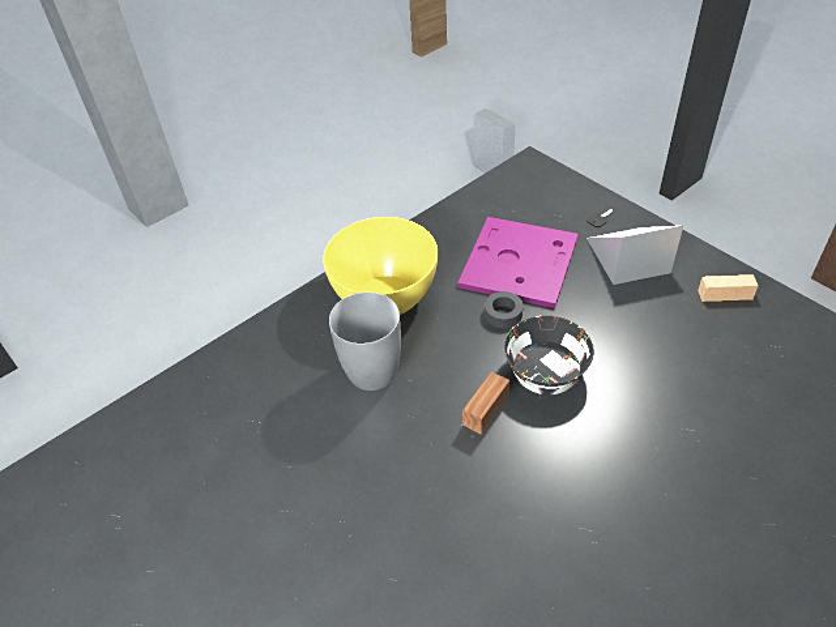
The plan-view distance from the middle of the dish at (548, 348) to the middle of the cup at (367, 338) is 230mm.
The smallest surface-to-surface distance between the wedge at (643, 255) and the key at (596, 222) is 18mm.
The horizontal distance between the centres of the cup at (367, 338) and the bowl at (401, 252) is 138mm.
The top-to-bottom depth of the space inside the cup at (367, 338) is 105mm.
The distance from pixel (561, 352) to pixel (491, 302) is 121mm.
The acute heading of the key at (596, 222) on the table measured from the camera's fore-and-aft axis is 52°.
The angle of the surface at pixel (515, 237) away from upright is 90°.
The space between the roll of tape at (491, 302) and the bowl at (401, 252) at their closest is 80mm.
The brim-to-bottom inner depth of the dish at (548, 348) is 37mm.
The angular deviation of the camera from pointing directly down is 43°.
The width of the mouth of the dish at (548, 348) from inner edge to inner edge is 111mm.
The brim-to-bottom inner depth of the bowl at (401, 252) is 83mm.
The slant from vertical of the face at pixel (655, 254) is 0°.
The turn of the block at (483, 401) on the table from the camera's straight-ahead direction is 37°.
